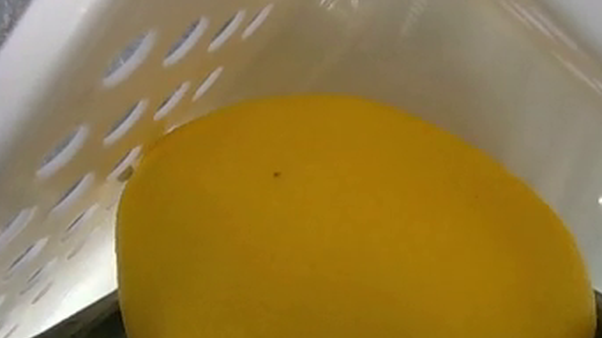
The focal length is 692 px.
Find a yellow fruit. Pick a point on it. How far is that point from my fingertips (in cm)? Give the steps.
Where the fingertips would meet: pixel (351, 293), depth ~ 14.9 cm
Yellow fruit: pixel (351, 294), depth ~ 9.9 cm
Ahead = object depth - fingertip depth = 9.9 - 14.9 = -5.0 cm
Right of the fingertips ~ 0.1 cm
Down from the fingertips ~ -0.6 cm
Total distance = sqrt(ahead**2 + right**2 + down**2) = sqrt((-5.0)**2 + 0.1**2 + (-0.6)**2) = 5.0 cm
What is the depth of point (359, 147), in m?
0.11
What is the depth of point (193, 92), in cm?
13.1
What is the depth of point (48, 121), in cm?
9.0
